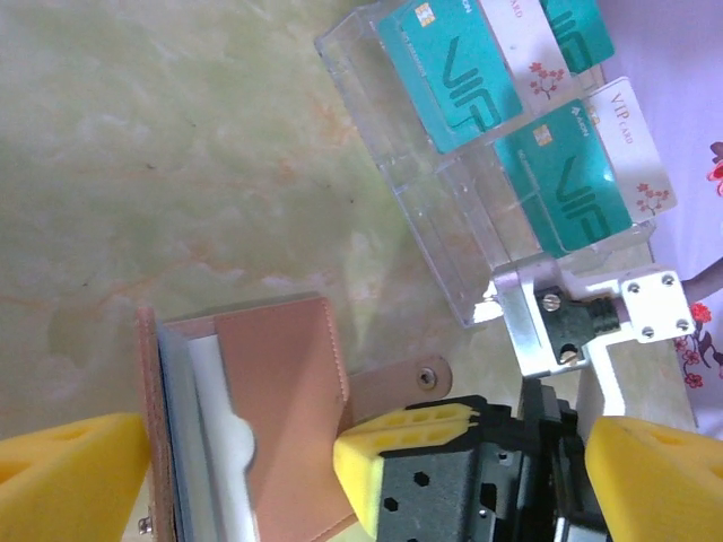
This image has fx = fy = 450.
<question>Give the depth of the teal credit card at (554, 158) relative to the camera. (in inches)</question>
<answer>The depth is 10.6 inches.</answer>
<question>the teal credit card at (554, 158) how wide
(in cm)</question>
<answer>Roughly 5.4 centimeters.</answer>
